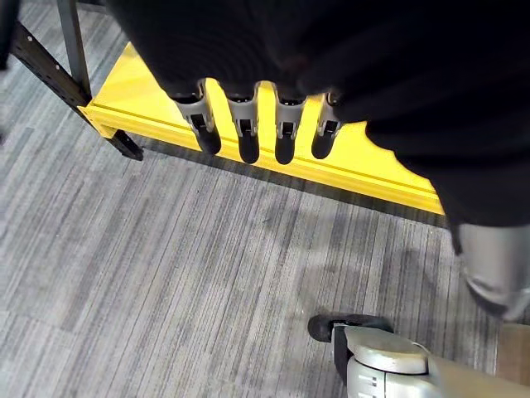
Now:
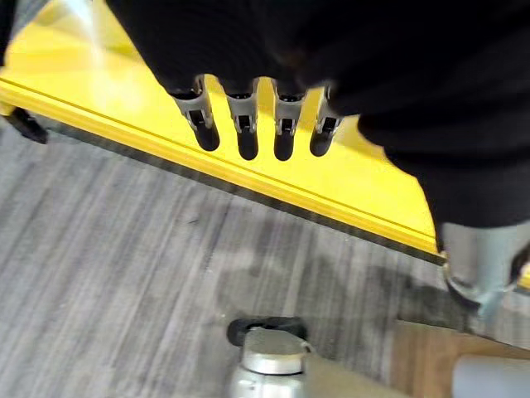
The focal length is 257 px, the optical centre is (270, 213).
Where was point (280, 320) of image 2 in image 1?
[362, 318]
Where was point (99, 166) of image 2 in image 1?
[185, 175]
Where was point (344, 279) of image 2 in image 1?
[432, 276]
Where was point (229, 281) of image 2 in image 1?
[306, 277]
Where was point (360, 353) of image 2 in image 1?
[459, 358]
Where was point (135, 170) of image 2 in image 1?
[213, 176]
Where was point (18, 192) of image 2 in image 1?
[125, 203]
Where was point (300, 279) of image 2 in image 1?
[380, 275]
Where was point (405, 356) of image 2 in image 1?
[513, 361]
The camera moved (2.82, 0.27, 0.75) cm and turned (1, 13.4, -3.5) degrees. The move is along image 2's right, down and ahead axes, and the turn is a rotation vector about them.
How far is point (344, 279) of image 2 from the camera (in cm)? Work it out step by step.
Same point in image 1: (432, 276)
Lens distortion: small
Corrected for the turn = (432, 276) rotated by (-1, -13.4, 3.5) degrees = (354, 281)
Shift in x = 354 - 344 = 10 px
Pixels from centre = 354 - 270 = 84 px
Depth = (focal length * move right - pixels from centre * move ahead) / shift = (257 * 2.82 - 84 * 0.75) / 10 = (724.74 - 63) / 10 = 661.74 / 10 = 66.2 cm
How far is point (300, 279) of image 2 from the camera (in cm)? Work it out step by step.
Same point in image 1: (380, 275)
Lens distortion: small
Corrected for the turn = (380, 275) rotated by (-1, -13.4, 3.5) degrees = (311, 280)
Shift in x = 311 - 300 = 11 px
Pixels from centre = 311 - 270 = 41 px
Depth = (focal length * move right - pixels from centre * move ahead) / shift = (257 * 2.82 - 41 * 0.75) / 11 = (724.74 - 30.75) / 11 = 693.99 / 11 = 63.1 cm
